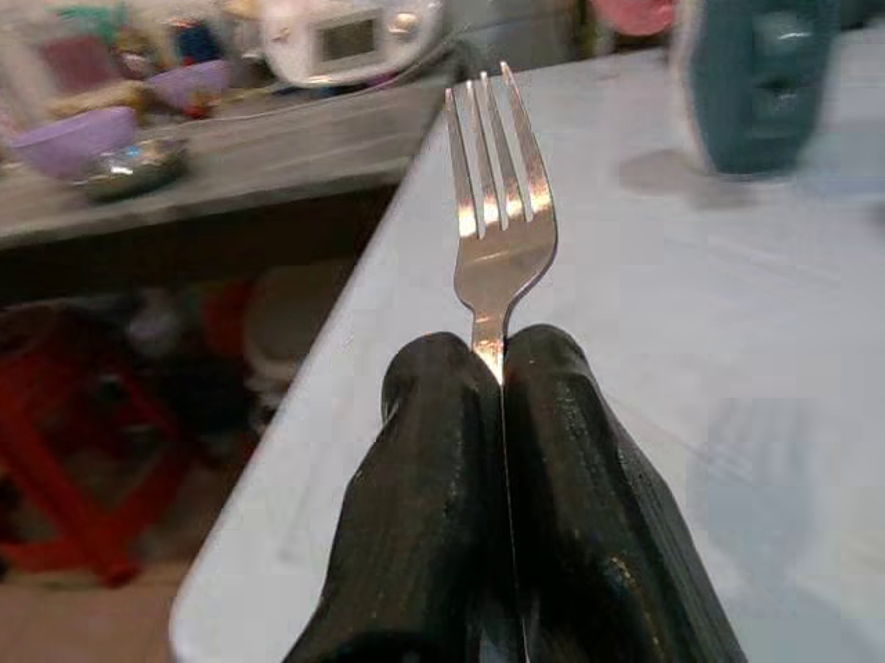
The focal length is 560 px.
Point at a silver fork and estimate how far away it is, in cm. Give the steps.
Location: (502, 261)
Opposite edges: (459, 224), (555, 219)
Size in pixels = √((555 - 459)² + (224 - 219)²) = 96 px
Real size ≈ 2.1 cm
Distance from the camera = focal length · real size / size in pixels = 560 · 2.1 / 96 = 12.2 cm
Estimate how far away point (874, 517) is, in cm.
14.6
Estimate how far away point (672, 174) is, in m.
0.367
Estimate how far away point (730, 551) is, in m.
0.147
